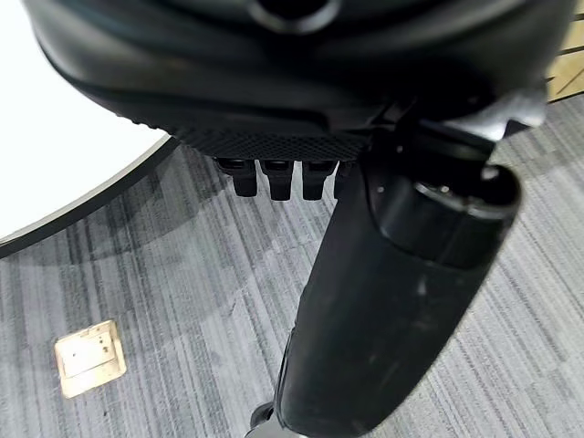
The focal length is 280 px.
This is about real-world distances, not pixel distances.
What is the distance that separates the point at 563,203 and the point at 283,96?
1.075 meters

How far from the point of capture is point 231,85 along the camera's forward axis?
0.168 feet

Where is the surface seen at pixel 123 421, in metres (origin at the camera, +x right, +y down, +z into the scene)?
(-0.350, 0.369, 0.534)

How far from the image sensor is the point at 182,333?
60.1 centimetres

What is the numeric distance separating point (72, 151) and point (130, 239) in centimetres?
39.7

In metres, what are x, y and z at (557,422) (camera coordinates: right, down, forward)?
(0.551, 0.417, 0.585)

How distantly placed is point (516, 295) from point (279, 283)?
1.928 feet

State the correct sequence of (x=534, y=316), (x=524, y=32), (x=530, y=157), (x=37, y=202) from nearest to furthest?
1. (x=524, y=32)
2. (x=37, y=202)
3. (x=534, y=316)
4. (x=530, y=157)

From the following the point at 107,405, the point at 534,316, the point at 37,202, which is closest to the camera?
the point at 37,202

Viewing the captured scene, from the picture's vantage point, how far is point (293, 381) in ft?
0.281

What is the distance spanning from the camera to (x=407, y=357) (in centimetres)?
6.3

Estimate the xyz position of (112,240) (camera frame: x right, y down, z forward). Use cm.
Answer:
(-45.7, 2.3, 66.1)

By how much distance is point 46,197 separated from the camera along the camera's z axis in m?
0.295

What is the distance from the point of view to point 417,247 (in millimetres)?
52

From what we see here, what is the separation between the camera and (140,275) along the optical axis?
2.092 ft

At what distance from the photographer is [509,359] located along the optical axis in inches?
24.70

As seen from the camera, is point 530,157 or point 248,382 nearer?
point 248,382

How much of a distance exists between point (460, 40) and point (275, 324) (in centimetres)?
63.4

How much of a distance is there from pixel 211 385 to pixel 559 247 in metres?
0.946

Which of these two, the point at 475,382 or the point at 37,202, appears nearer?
the point at 37,202

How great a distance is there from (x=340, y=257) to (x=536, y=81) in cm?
4.9

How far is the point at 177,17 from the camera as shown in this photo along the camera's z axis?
1.67 inches

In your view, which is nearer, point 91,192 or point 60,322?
point 91,192
